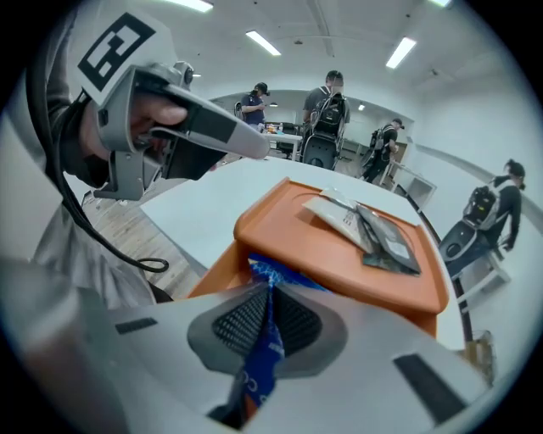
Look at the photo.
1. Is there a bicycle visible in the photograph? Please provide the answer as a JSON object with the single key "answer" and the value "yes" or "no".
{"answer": "no"}
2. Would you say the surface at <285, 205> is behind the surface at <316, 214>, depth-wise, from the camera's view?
yes
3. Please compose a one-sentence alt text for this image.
A wrist-level fisheye view shows a gripper holding a blue packet beside an orange container on a white table, with several people working in the background.
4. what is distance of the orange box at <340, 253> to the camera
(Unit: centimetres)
about 10.8 cm
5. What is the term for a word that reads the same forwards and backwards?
A word that reads the same forwards and backwards is called a palindrome.
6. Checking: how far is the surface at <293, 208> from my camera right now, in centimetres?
about 15.8 cm
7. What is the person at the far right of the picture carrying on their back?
The person at the far right is carrying a backpack.
